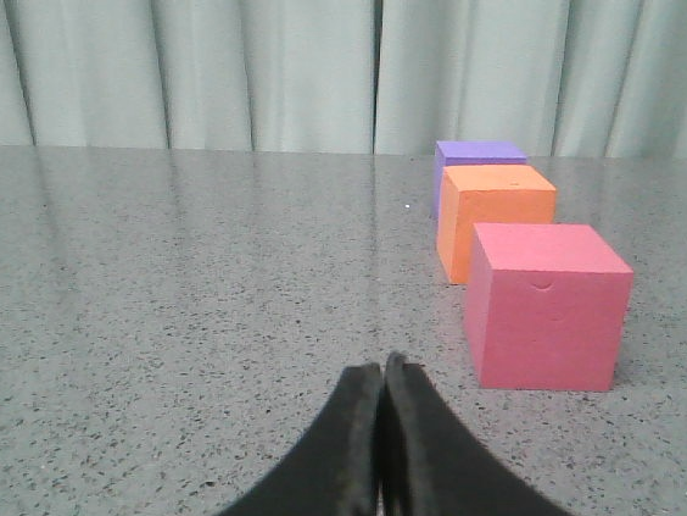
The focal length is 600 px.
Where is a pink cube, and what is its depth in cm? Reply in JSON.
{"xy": [548, 287], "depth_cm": 25.1}
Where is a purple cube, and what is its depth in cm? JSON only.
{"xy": [451, 153], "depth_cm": 45.4}
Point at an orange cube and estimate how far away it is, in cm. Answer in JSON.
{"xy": [495, 194], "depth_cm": 35.4}
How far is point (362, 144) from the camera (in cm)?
71.0
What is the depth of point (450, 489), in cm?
7.3
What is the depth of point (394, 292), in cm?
36.4
